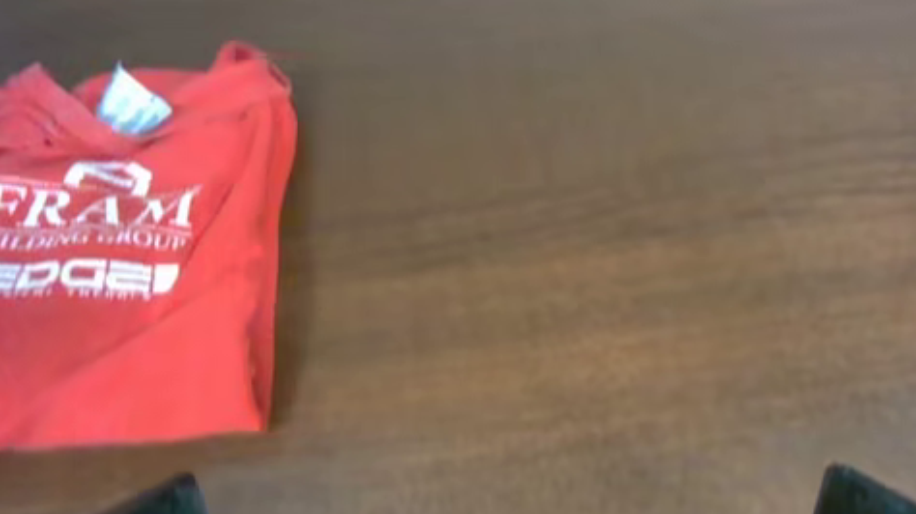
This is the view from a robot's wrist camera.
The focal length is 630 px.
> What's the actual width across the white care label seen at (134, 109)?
3.1 cm
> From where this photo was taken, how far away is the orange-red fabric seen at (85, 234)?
29.3 cm
